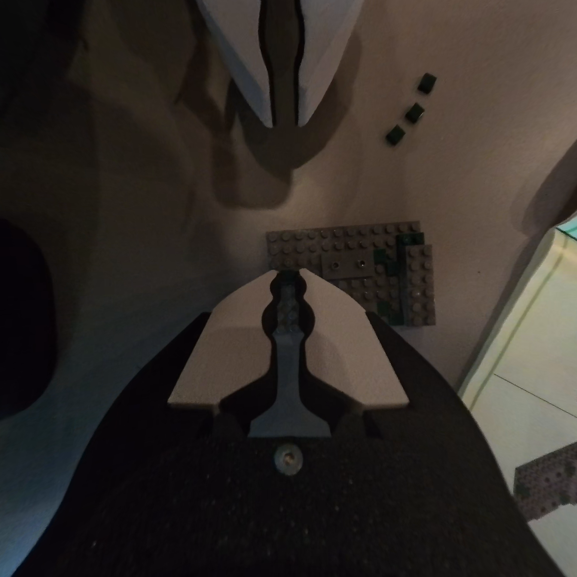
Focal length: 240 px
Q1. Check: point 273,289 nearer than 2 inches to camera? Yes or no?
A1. No.

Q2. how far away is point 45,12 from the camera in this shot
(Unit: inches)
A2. About 5.4 inches.

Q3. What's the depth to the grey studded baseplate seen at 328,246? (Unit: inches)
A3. About 5.9 inches.

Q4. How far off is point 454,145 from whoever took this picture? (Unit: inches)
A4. About 6.0 inches.

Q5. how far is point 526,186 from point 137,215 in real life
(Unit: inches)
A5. About 9.7 inches.

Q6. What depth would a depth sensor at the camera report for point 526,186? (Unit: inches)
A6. About 6.1 inches.

